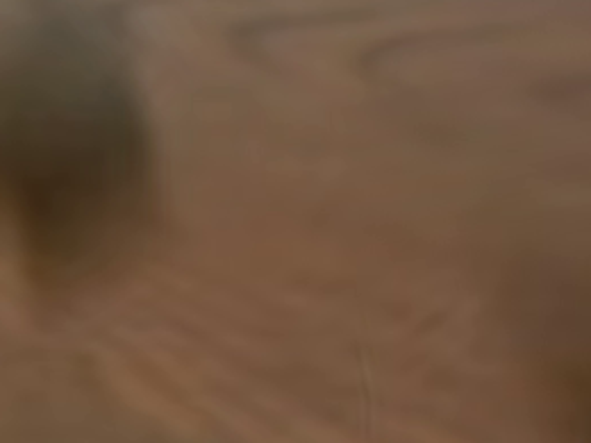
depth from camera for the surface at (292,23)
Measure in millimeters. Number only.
478
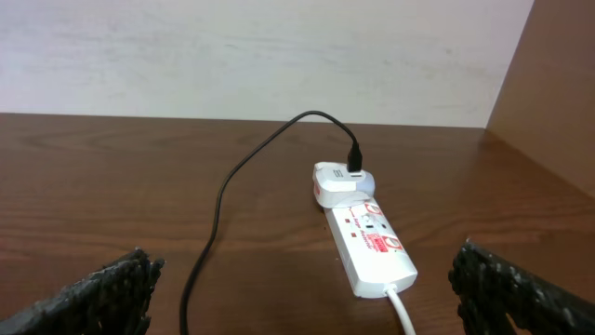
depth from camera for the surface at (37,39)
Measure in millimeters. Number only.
485
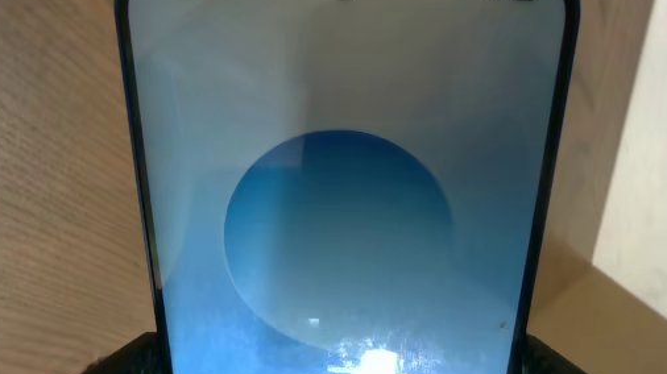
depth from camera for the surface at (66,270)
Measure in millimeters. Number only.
211
